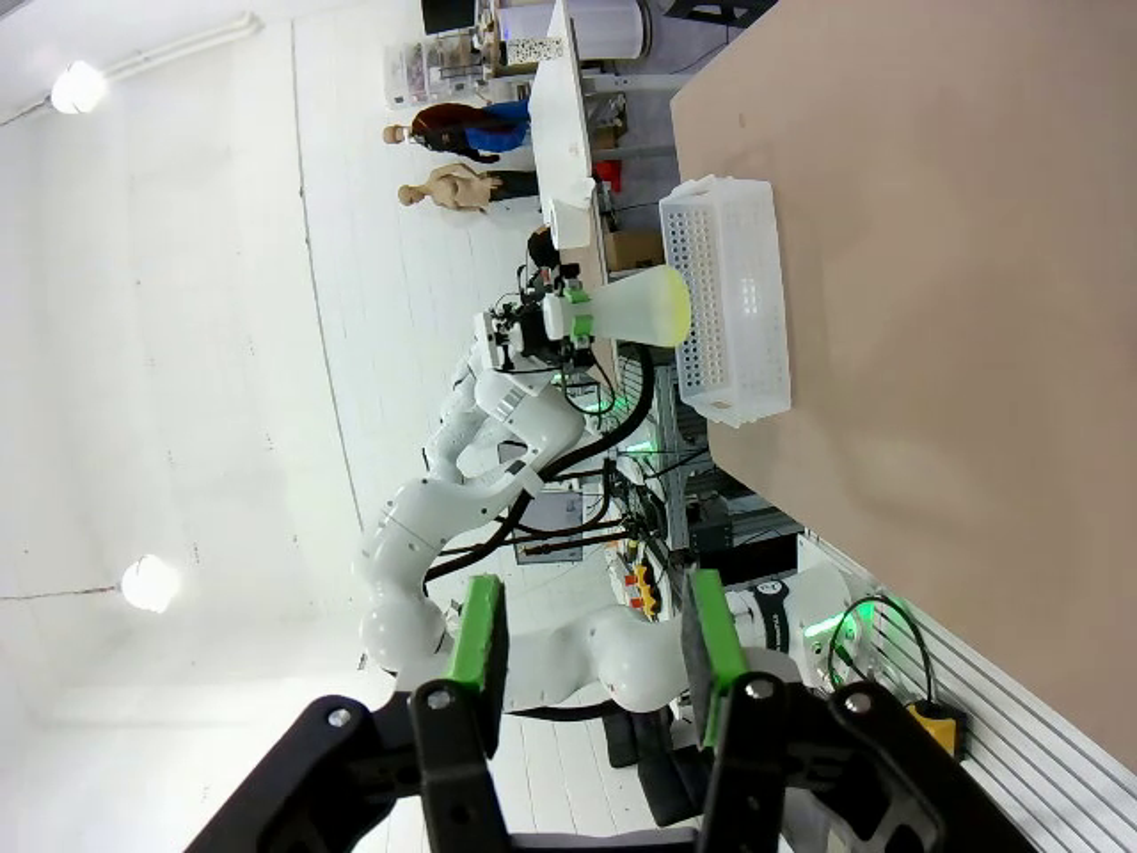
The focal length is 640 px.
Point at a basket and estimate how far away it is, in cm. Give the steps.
Position in the image: (732, 336)
Edge pixels: (713, 176), (740, 425)
Size in the image = √((740 − 713)² + (425 − 176)²) = 250 px
Real size ≈ 27.8 cm
Distance = focal length × real size ÷ size in the image = 640 × 27.8 ÷ 250 = 71.2 cm
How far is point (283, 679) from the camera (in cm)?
425.5
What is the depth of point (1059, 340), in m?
0.320
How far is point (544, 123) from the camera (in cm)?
224.9
